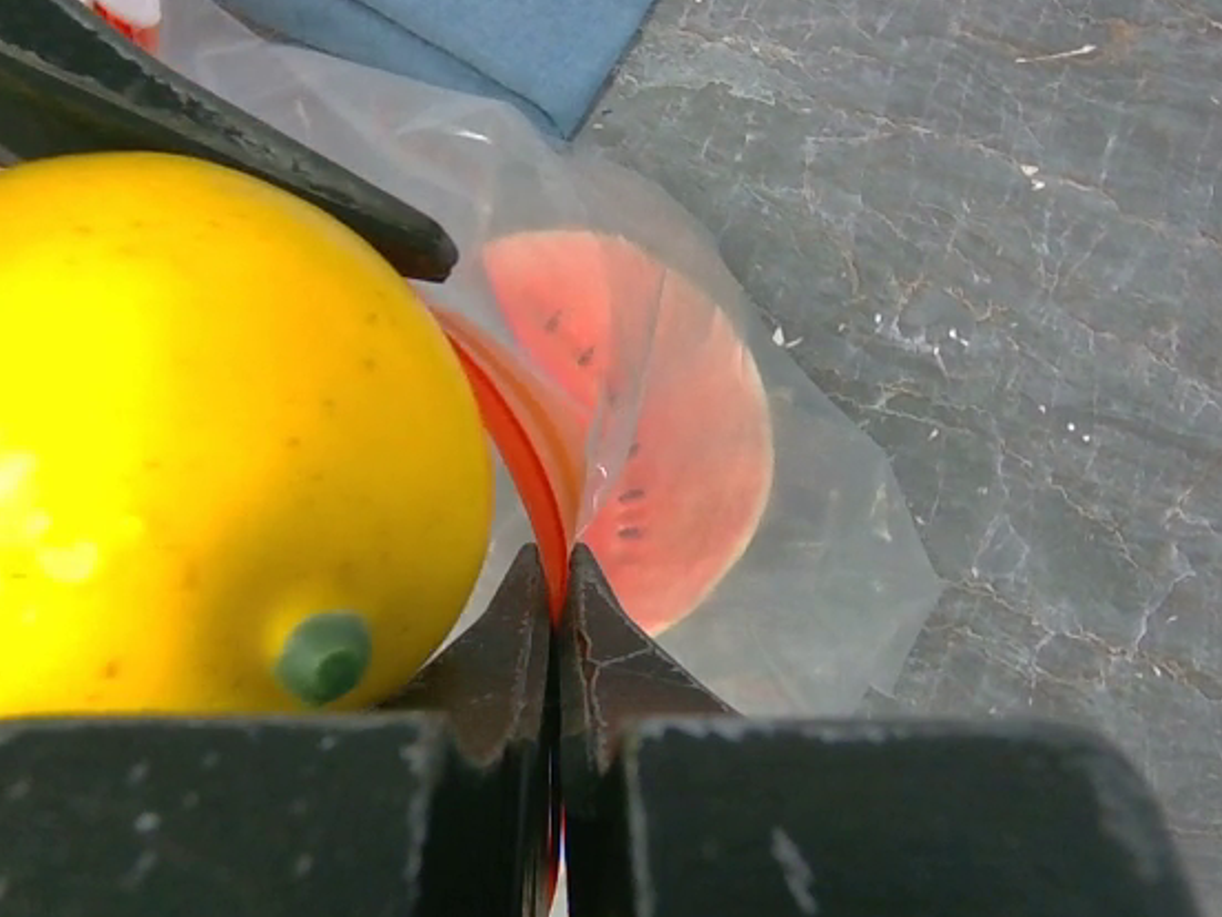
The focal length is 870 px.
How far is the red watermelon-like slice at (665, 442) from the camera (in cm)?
36.5
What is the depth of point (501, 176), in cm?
37.4
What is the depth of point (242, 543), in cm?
7.2
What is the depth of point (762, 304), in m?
0.367
